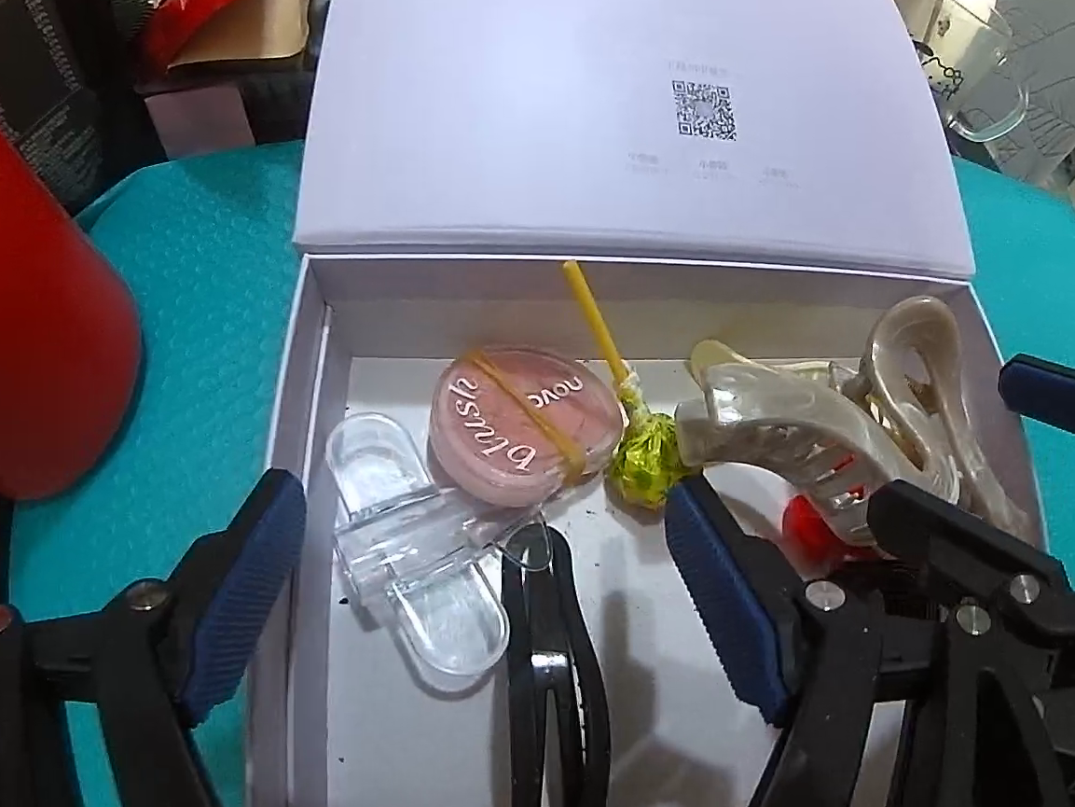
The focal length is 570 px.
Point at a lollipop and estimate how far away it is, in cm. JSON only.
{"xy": [645, 466], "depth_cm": 14.6}
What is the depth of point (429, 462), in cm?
16.8
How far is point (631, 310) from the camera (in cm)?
16.2
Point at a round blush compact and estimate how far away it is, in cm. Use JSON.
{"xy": [520, 424], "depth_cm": 15.5}
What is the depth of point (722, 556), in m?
0.084
